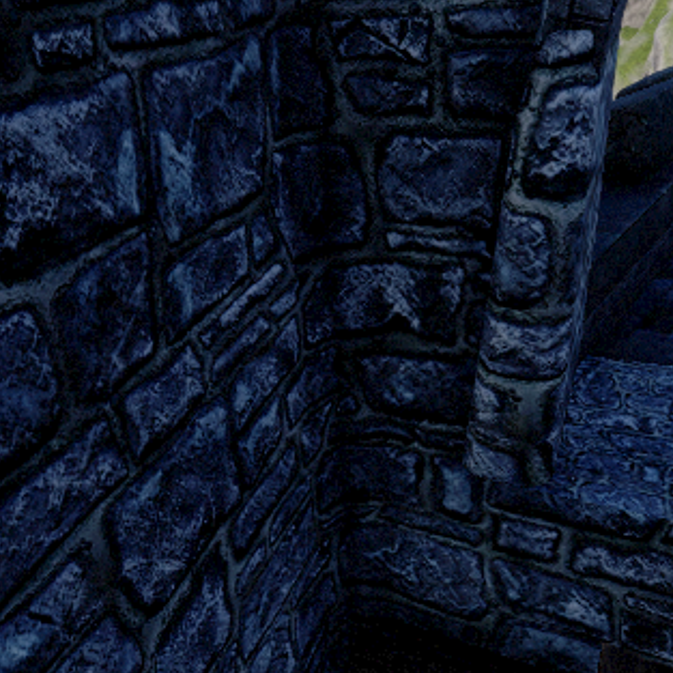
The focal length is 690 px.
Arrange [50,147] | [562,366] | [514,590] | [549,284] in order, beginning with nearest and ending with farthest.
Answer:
1. [50,147]
2. [549,284]
3. [562,366]
4. [514,590]

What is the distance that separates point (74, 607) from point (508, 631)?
4.14 m

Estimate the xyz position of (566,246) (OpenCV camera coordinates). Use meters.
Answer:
(1.24, -0.51, 4.09)

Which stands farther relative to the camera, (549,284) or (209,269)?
(549,284)

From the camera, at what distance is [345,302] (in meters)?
4.90

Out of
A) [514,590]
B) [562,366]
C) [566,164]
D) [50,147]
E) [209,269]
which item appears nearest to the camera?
[50,147]

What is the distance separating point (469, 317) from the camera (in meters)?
4.72

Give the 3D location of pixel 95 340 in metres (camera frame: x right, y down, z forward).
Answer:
(-1.00, 0.02, 2.70)

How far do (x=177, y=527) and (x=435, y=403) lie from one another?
7.46 ft

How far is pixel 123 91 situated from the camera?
267 cm

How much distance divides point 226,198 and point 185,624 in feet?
7.66

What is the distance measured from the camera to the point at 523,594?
566 cm

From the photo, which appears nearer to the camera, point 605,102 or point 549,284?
point 549,284

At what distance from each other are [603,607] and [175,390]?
383 cm

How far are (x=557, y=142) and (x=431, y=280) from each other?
1.22 m

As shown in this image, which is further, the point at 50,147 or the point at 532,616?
the point at 532,616

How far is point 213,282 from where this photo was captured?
354cm

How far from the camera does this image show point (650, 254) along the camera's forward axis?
7.85 meters

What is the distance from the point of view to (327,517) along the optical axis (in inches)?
222

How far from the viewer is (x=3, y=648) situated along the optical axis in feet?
7.98

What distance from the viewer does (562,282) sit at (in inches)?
165

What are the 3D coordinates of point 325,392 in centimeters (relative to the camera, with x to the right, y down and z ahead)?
(-12, 41, 513)

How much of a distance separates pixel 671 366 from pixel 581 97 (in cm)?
353
